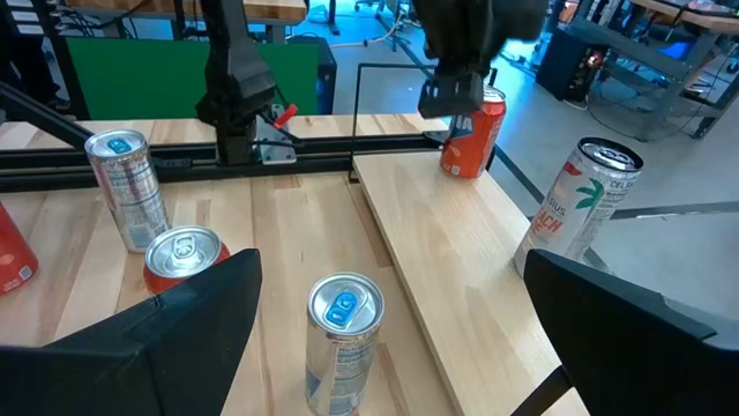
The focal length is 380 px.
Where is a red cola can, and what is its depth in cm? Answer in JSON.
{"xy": [476, 127], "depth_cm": 48.7}
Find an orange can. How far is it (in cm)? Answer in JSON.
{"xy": [19, 261], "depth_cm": 36.9}
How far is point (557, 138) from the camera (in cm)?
265.0
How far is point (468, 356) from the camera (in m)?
0.33
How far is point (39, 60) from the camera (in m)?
1.70
